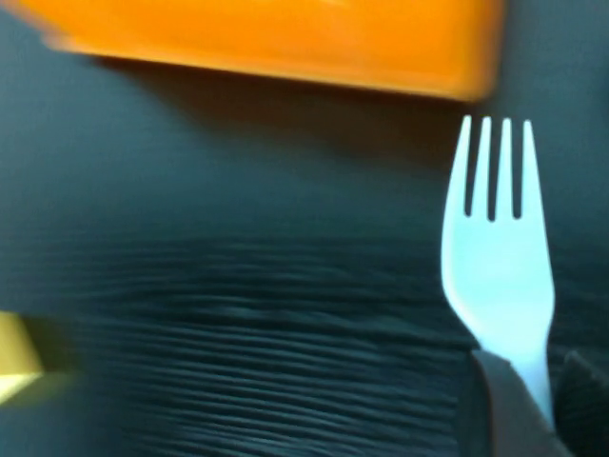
Depth of the surface at (364, 188) from the viewer (m)? Round it. Tell me briefly. Depth: 0.25 m.
Which object, the surface at (49, 402) or the surface at (599, 243), has more distance to the camera? Answer in a sentence. The surface at (49, 402) is further.
What depth does the camera see the surface at (108, 339) at (m)? Round it. Tell me briefly. Somewhere near 0.28 m.
In terms of distance from the camera, does the surface at (568, 183) exceed the surface at (196, 215)? Return a boolean. False
I want to know how far the surface at (426, 186) is from the camera. Answer in m. Round it. Tell me briefly. Somewhere near 0.24 m.
Give the 3D distance separating the surface at (568, 183) and the surface at (426, 186). Answer in m. Round it. Tell me briefly. 0.05 m
distance from the surface at (364, 188) to the surface at (49, 402) (m)? Round it. Answer in a sentence. I get 0.18 m.
